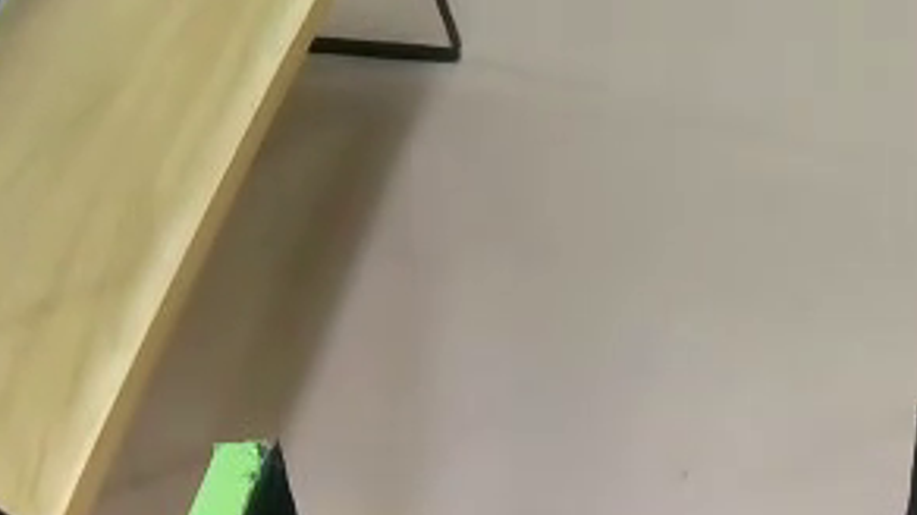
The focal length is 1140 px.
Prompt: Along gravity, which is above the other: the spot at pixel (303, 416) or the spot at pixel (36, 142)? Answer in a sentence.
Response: The spot at pixel (36, 142) is higher.

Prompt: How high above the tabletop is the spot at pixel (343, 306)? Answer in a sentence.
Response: Its height is 0.0 cm.

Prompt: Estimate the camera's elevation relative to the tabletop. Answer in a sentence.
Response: The camera is at 52.8 cm.

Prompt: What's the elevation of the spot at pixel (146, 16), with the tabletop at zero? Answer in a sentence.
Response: It's 16.1 cm up.

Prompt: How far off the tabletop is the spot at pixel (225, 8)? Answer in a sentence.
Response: It's 16.0 cm up.

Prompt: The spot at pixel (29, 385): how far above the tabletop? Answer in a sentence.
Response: It's 15.9 cm up.

